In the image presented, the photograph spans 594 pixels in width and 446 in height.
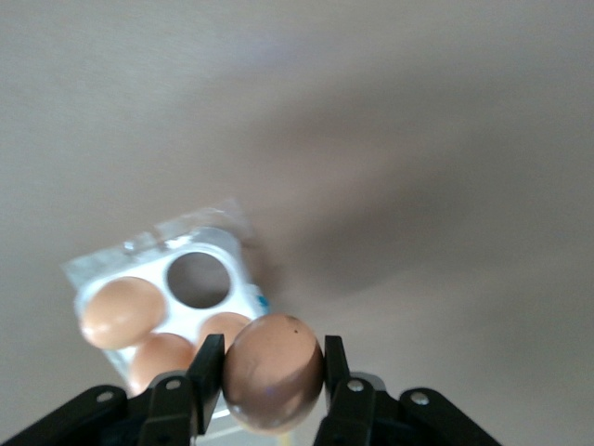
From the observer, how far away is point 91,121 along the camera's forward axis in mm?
213

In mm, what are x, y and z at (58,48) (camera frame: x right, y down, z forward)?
(-135, -99, 200)

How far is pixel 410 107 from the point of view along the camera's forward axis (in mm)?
216

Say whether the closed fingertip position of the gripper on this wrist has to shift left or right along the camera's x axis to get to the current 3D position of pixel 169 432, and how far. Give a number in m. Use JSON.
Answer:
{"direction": "left", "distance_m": 0.022}

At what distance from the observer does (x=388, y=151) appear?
22.5 centimetres

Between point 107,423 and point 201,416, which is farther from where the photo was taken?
point 201,416

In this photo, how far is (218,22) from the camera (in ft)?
0.65

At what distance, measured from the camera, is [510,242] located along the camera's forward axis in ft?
0.82

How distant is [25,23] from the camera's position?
0.640ft

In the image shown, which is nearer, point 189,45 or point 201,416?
point 201,416

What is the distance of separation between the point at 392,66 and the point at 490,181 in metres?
0.10

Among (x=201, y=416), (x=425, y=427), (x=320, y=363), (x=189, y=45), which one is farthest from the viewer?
(x=189, y=45)

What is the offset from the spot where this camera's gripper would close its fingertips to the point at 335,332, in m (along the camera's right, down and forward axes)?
(0.038, 0.021, 0.106)

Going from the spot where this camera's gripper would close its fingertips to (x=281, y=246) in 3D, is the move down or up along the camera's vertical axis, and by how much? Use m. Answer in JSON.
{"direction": "up", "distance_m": 0.045}

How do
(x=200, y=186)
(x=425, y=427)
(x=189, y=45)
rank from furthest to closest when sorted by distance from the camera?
(x=200, y=186)
(x=189, y=45)
(x=425, y=427)

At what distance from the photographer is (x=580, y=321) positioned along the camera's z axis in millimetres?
276

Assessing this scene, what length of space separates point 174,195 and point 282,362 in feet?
0.46

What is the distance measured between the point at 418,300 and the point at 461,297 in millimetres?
33

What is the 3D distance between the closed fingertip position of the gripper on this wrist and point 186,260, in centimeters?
9.0

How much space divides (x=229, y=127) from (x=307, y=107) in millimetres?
48

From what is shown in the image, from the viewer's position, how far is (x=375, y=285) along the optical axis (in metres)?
0.26

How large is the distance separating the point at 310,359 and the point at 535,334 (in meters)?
0.23

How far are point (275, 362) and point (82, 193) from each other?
175mm

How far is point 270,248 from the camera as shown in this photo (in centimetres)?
24.5

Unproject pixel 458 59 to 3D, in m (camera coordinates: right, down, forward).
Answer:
(0.093, -0.096, 0.208)

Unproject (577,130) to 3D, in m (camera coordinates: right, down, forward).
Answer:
(0.176, -0.059, 0.225)

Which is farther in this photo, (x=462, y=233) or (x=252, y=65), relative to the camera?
(x=462, y=233)
